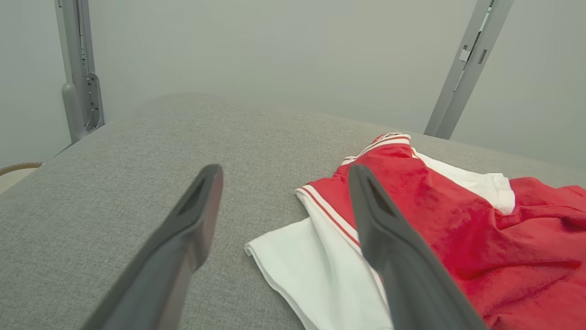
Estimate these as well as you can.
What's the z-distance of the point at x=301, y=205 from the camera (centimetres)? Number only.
32.2
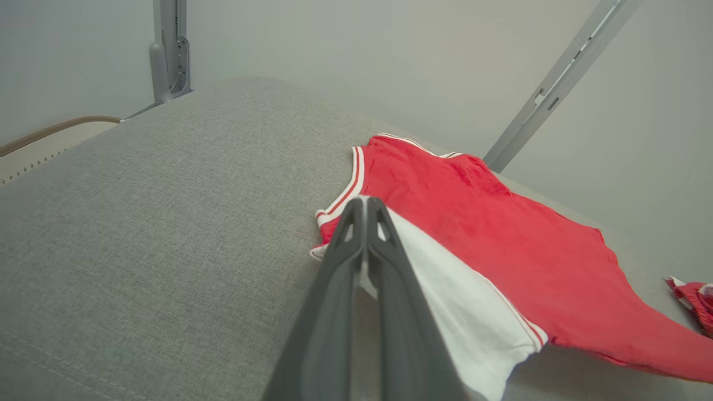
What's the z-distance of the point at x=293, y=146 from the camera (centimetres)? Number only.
34.1
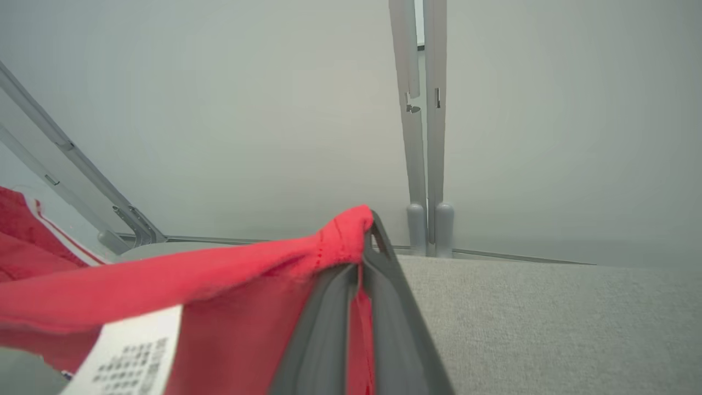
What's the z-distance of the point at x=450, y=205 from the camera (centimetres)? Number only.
61.7
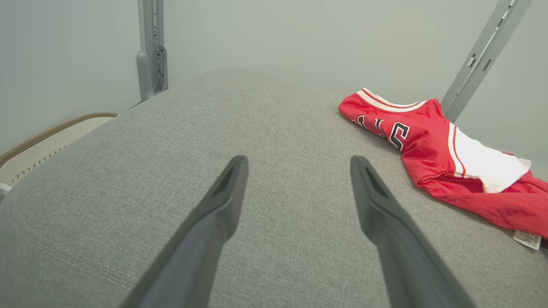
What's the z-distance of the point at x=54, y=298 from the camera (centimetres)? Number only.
21.3
